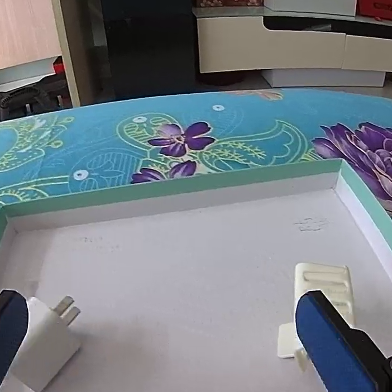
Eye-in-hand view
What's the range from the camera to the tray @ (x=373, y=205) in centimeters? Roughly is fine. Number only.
23
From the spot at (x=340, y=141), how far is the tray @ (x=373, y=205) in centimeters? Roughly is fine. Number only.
12
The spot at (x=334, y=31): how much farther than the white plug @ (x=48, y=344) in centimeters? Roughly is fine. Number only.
109
